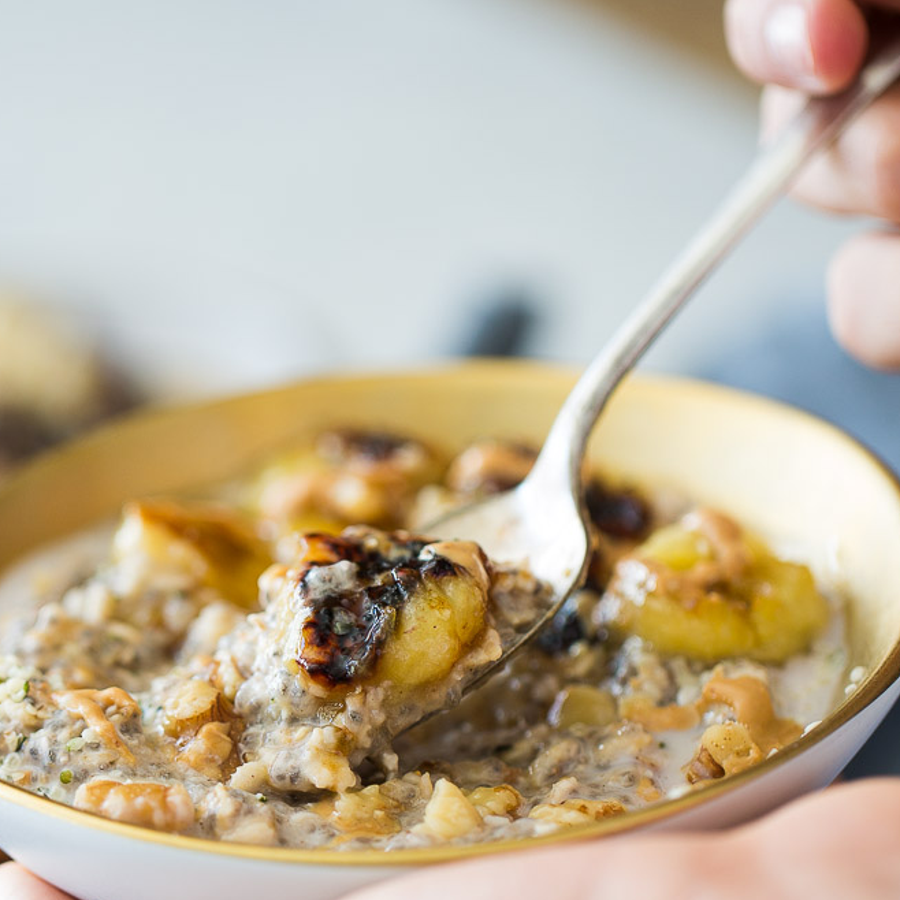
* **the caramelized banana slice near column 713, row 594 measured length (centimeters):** 3.3
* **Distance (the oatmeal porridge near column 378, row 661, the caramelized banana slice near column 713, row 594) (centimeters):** 5.9
